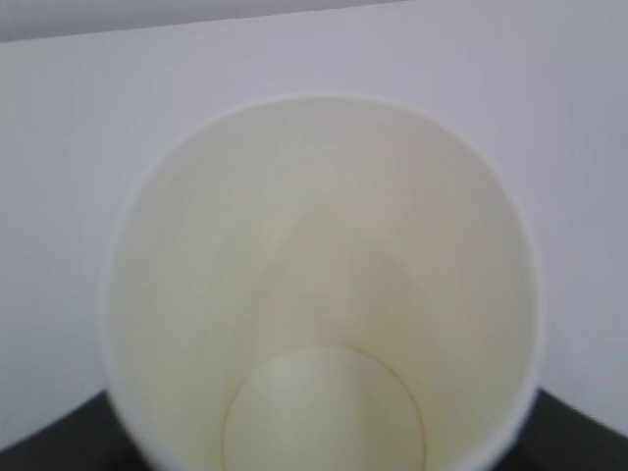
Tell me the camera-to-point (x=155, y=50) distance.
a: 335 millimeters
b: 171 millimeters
a
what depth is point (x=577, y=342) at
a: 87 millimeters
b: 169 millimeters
b
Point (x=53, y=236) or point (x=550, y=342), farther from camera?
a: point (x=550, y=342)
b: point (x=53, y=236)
b
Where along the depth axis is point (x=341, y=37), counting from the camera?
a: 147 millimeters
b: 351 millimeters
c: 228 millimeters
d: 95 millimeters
b
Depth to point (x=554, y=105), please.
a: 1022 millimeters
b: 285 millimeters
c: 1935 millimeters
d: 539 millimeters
b
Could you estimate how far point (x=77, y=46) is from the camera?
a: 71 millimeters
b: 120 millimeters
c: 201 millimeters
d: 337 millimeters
d
